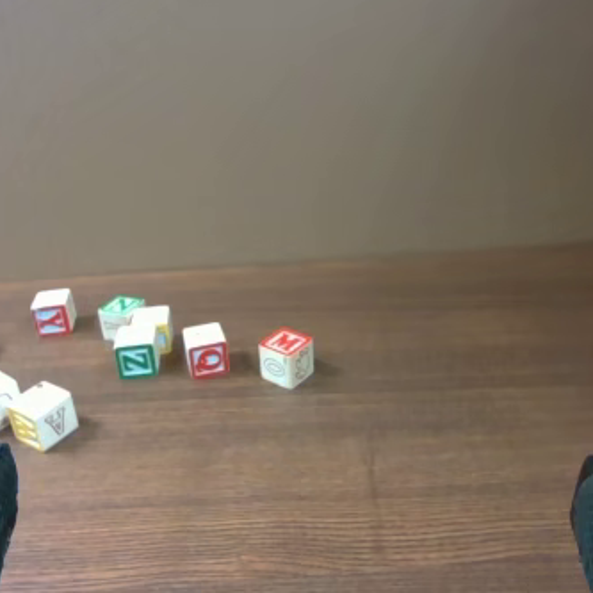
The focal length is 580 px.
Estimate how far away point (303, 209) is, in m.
0.61
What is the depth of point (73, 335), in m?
0.51
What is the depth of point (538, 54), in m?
0.56
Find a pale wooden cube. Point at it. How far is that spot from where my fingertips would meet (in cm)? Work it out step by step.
Where the fingertips would meet: at (294, 482), depth ≈ 9.5 cm
Pale wooden cube: at (41, 412), depth ≈ 37.0 cm
Ahead = object depth - fingertip depth = 37.0 - 9.5 = 27.5 cm
Right of the fingertips ≈ -16.3 cm
Down from the fingertips ≈ 5.6 cm
Straight-line distance = √(ahead² + right² + down²) = √(27.5² + (-16.3)² + 5.6²) = 32.5 cm
